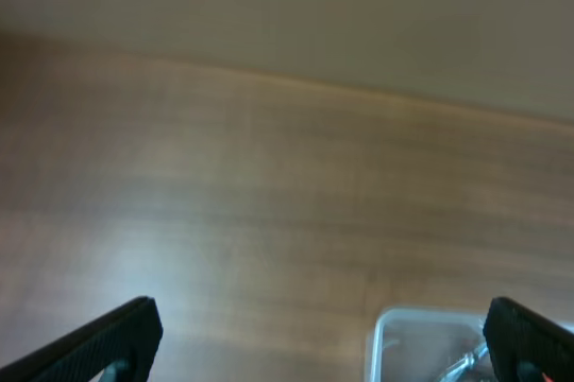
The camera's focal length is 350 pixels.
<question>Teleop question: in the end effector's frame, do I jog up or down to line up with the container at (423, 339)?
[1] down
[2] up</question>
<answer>1</answer>
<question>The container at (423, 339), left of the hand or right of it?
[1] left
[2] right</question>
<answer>2</answer>
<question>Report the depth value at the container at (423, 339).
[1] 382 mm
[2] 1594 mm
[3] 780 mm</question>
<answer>1</answer>
